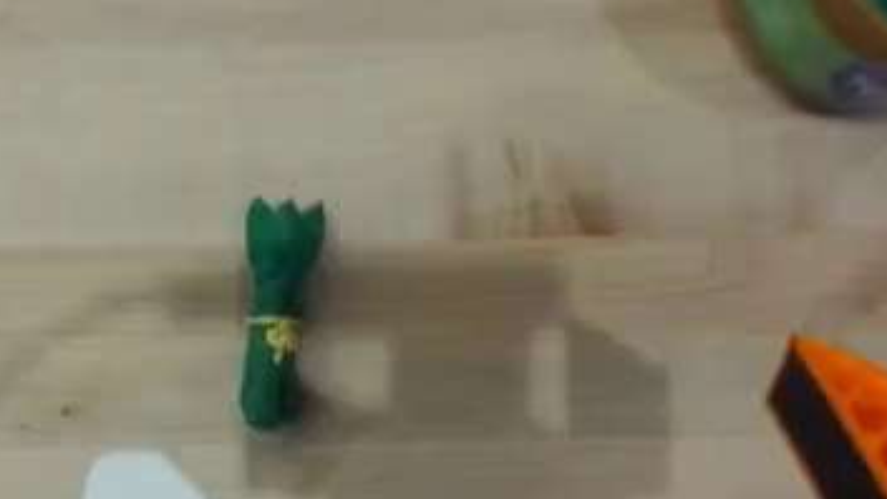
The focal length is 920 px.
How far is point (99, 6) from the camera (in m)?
0.440
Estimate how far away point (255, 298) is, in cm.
41.3
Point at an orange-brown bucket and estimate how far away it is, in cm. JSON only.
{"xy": [870, 16], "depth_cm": 34.3}
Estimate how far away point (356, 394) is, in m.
0.420
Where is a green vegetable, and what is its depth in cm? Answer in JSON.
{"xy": [273, 313], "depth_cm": 40.8}
